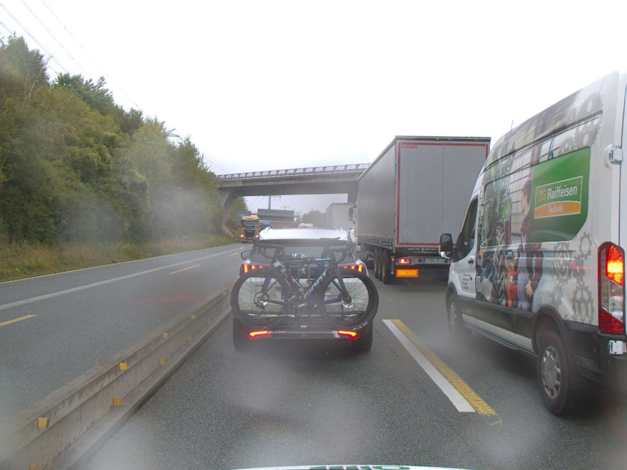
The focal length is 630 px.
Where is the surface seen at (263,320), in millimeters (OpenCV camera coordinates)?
(-542, 889, 6953)

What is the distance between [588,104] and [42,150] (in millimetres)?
28954

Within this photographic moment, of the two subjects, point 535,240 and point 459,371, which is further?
point 459,371

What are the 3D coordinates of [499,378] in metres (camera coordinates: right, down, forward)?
(1.97, 1.45, 6.70)

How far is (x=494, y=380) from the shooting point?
6.64 metres

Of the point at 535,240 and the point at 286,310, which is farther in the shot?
the point at 286,310

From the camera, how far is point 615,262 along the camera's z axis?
4.50m

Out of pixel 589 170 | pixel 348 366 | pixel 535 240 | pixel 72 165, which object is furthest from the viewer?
pixel 72 165

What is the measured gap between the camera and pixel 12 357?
7710 millimetres

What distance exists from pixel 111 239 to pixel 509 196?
117 feet

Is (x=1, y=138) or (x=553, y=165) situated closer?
(x=553, y=165)

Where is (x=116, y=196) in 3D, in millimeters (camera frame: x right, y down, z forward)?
(-12603, -2357, 40721)

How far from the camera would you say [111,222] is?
39379mm

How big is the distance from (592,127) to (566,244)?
926mm

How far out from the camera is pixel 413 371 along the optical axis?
682 cm

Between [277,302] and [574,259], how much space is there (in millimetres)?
3178

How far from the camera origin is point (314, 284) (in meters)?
7.07

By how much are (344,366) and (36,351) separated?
4.02m

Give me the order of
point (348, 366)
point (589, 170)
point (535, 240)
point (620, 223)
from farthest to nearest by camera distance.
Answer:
point (348, 366) → point (535, 240) → point (589, 170) → point (620, 223)

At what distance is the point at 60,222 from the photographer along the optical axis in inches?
1330

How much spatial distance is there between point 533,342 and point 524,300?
405mm

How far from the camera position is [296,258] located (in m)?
7.10

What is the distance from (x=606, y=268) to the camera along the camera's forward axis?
4607 mm
